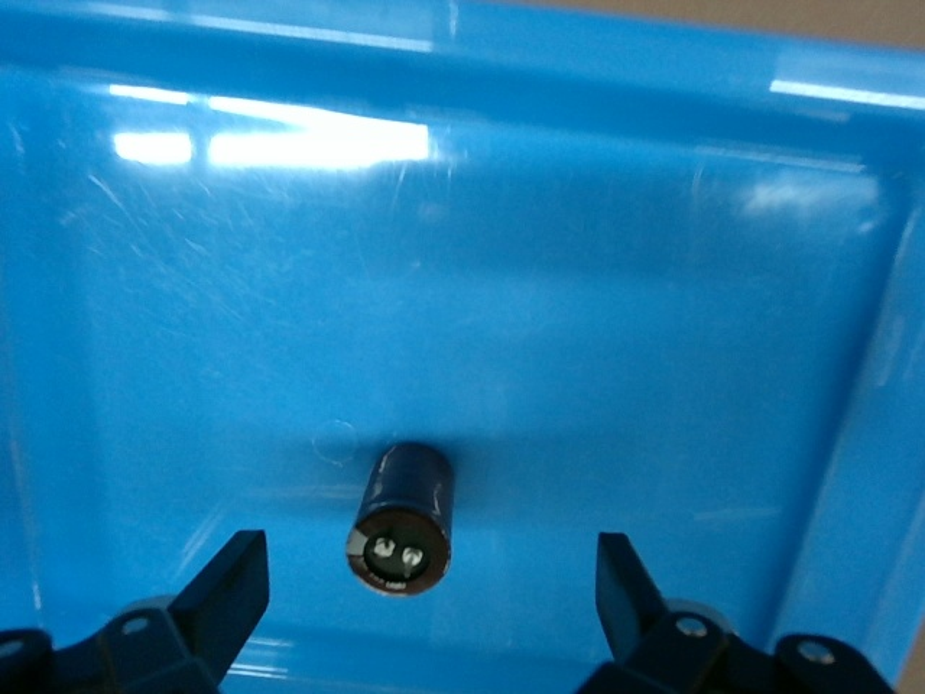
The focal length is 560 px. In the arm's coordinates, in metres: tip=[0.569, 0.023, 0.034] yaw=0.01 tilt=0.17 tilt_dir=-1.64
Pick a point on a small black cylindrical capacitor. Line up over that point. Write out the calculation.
Small black cylindrical capacitor: pixel (401, 521)
Spot straight below the gripper: (431, 565)
Gap right in the image: about -0.008 m
Gap up in the image: about 0.017 m
Image right, in the arm's axes = (cos(yaw), sin(yaw)) = (cos(0.01), sin(0.01)) = (1.000, 0.010)
Image up, in the arm's axes = (-sin(yaw), cos(yaw)) = (-0.010, 1.000)
Move = gap right * image right + gap up * image up = -0.008 * (1.000, 0.010) + 0.017 * (-0.010, 1.000) = (-0.008, 0.017) m
Target = tip + move = (0.569, 0.023) + (-0.008, 0.017) = (0.561, 0.040) m
Length of the move = sqrt((-0.008)^2 + 0.017^2) = 0.019 m
Lined up before moving (within 0.02 m)? 0.019 < 0.02, so yes
